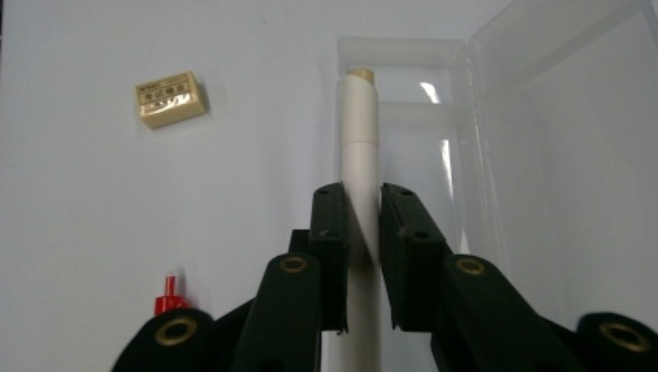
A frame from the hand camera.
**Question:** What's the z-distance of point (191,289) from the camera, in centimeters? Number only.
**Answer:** 16

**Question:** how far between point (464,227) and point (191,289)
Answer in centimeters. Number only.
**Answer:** 14

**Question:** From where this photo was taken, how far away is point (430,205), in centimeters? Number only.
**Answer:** 17

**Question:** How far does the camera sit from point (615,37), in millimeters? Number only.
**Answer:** 115

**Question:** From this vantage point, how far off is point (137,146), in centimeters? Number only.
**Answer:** 18

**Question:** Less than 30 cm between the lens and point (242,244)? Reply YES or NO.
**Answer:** YES

